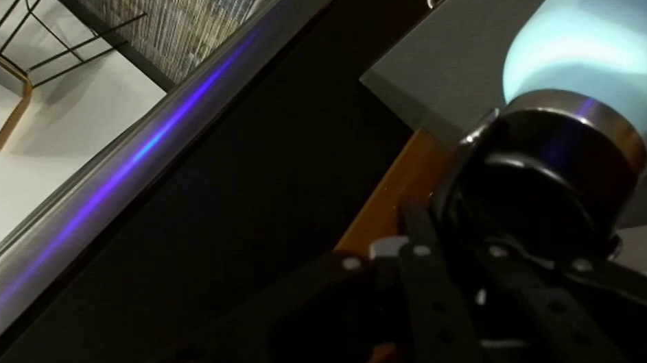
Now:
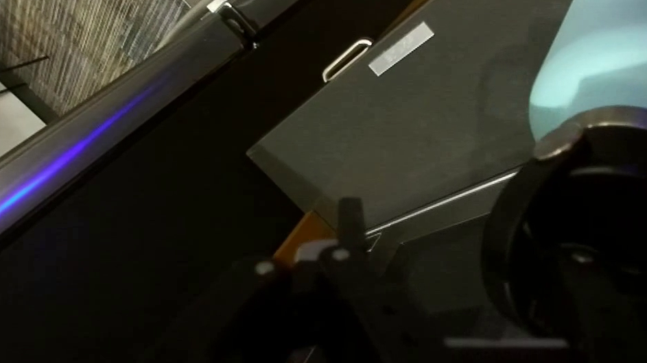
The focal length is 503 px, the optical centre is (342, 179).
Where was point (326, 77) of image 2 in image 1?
[432, 2]
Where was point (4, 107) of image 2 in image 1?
[112, 64]
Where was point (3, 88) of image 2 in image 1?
[109, 47]
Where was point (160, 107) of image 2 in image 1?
[283, 44]
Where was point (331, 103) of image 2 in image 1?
[440, 24]
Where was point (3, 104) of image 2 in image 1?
[111, 62]
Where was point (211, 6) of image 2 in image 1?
out of view
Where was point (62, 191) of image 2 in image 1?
[216, 119]
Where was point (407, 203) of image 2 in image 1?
hidden
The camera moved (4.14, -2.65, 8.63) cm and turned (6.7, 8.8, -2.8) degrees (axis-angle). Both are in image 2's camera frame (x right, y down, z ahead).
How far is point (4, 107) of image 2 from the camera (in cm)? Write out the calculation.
Same point in image 1: (112, 64)
Lens distortion: small
With the camera's turn undone = (112, 64) rotated by (-6.7, -8.8, 2.8) degrees = (22, 104)
Shift in x = 22 - 4 = 18 px
Pixels from centre = 22 - 342 = -320 px
Depth = (focal length * move right - pixels from centre * move ahead) / shift = (503 * 4.14 - (-320) * 8.63) / 18 = (2082.42 - (-2761.6)) / 18 = 4844.02 / 18 = 269.1 cm
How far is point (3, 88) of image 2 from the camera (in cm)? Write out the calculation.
Same point in image 1: (109, 47)
Lens distortion: small
With the camera's turn undone = (109, 47) rotated by (-6.7, -8.8, 2.8) degrees = (21, 86)
Shift in x = 21 - 3 = 18 px
Pixels from centre = 21 - 342 = -321 px
Depth = (focal length * move right - pixels from centre * move ahead) / shift = (503 * 4.14 - (-321) * 8.63) / 18 = (2082.42 - (-2770.23)) / 18 = 4852.65 / 18 = 269.6 cm
